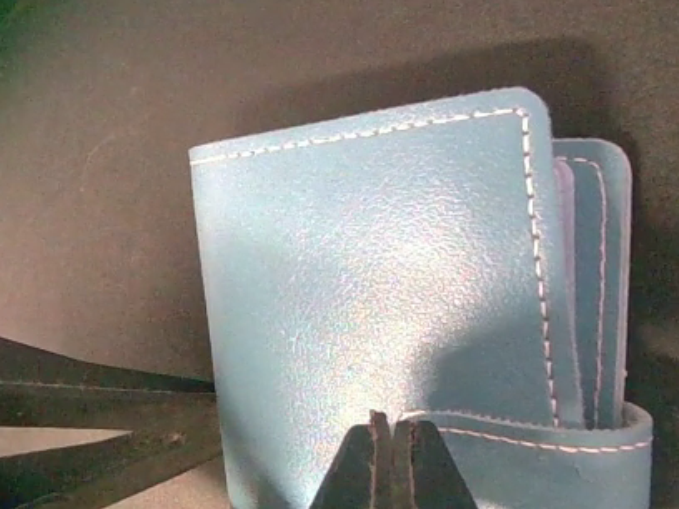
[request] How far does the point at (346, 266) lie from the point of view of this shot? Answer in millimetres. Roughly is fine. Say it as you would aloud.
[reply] one hundred six millimetres
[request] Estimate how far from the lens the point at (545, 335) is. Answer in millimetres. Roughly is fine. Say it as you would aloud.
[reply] eighty-nine millimetres
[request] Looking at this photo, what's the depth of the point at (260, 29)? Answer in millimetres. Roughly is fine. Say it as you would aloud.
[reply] one hundred thirty millimetres
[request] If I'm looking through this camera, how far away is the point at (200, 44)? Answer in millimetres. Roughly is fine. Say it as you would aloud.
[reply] one hundred thirty-nine millimetres
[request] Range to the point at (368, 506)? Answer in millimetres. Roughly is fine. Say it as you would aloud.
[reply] sixty-seven millimetres
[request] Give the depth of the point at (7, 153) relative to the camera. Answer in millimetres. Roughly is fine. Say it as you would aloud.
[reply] one hundred eighty-seven millimetres
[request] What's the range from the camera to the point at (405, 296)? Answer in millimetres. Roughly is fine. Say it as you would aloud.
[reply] one hundred millimetres
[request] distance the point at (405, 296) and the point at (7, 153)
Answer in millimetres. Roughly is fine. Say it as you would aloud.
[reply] one hundred forty millimetres
